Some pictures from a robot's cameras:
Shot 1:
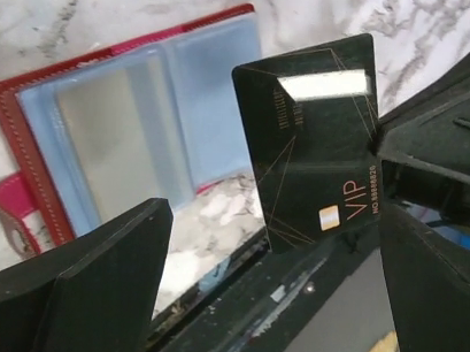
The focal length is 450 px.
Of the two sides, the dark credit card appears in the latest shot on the right.
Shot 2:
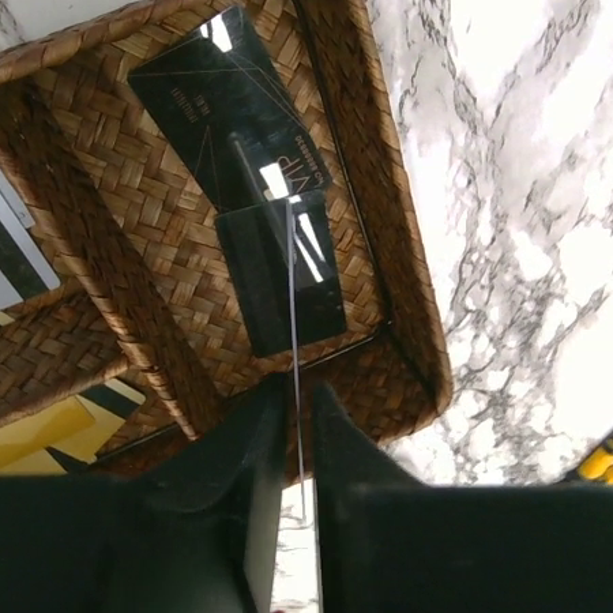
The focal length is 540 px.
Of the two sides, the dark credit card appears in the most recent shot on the left.
